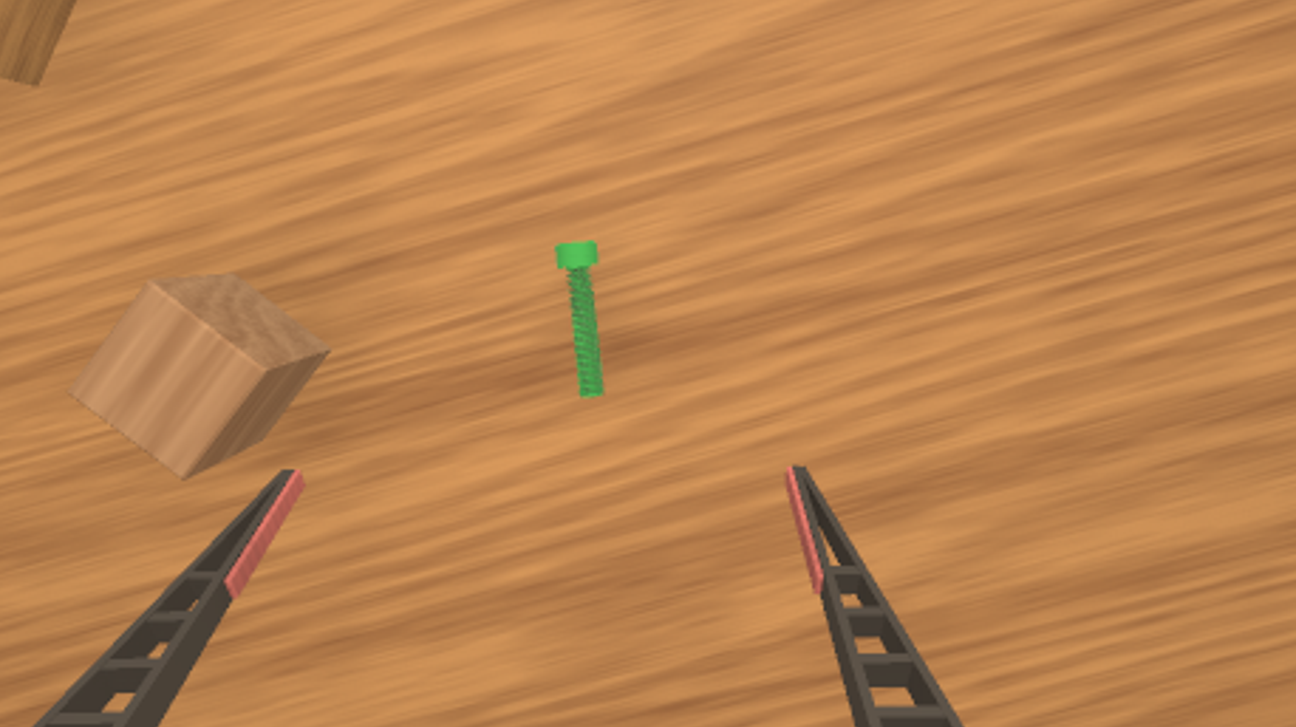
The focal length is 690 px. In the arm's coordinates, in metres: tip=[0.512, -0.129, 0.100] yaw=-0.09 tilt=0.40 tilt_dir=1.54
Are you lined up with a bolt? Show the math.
Bolt: pixel (584, 312)
Spot straight below the gripper: (578, 405)
Offset right in the picture ≈ 0.003 m
Offset up in the picture ≈ 0.030 m
Picture right, in the arm's axes = (cos(yaw), sin(yaw)) = (cos(-0.09), sin(-0.09)) = (0.996, -0.090)
Picture up, in the arm's axes = (-sin(yaw), cos(yaw)) = (0.090, 0.996)
Move = offset right * picture right + offset up * picture up = 0.003 * (0.996, -0.090) + 0.030 * (0.090, 0.996) = (0.006, 0.030) m
New position = tip + move = (0.512, -0.129) + (0.006, 0.030) = (0.518, -0.099) m
Distance to move = sqrt(0.006^2 + 0.030^2) = 0.031 m
Lined up (within 0.02 m)? 0.031 >= 0.02, so no
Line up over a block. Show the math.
Block: pixel (199, 369)
Spot straight below the gripper: (578, 405)
Offset right in the picture ≈ -0.093 m
Offset up in the picture ≈ 0.019 m
Picture right, in the arm's axes = (cos(yaw), sin(yaw)) = (cos(-0.09), sin(-0.09)) = (0.996, -0.090)
Picture up, in the arm's axes = (-sin(yaw), cos(yaw)) = (0.090, 0.996)
Move = offset right * picture right + offset up * picture up = -0.093 * (0.996, -0.090) + 0.019 * (0.090, 0.996) = (-0.091, 0.027) m
New position = tip + move = (0.512, -0.129) + (-0.091, 0.027) = (0.421, -0.102) m
Distance to move = sqrt((-0.091)^2 + 0.027^2) = 0.095 m
Lined up before the move (within 0.02 m)? 0.095 >= 0.02, so no
